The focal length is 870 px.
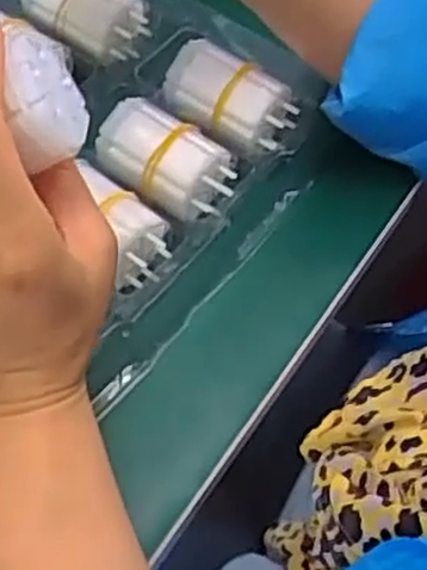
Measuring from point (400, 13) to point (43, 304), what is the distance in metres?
0.213

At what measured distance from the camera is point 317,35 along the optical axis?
0.404 meters

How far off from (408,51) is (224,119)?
0.093 meters

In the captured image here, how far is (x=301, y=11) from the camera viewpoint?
1.287 feet

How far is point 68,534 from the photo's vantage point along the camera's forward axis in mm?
282

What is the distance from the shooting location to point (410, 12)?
386 mm

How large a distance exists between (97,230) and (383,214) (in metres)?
0.203

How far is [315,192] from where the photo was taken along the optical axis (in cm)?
44.9

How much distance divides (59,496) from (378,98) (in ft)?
0.745

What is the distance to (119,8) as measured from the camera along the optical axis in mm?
459

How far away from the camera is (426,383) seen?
373mm

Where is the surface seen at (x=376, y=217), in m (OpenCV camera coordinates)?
(0.085, -0.034, 0.459)

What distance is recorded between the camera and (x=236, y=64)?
437mm

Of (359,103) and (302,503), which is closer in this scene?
(359,103)

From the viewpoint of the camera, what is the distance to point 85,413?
308 millimetres

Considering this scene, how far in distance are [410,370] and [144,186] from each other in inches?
5.85

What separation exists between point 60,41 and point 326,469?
0.849 feet

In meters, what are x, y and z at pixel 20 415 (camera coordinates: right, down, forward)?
(-0.067, 0.045, 0.296)

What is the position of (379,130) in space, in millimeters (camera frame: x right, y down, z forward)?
(78, -72, 417)
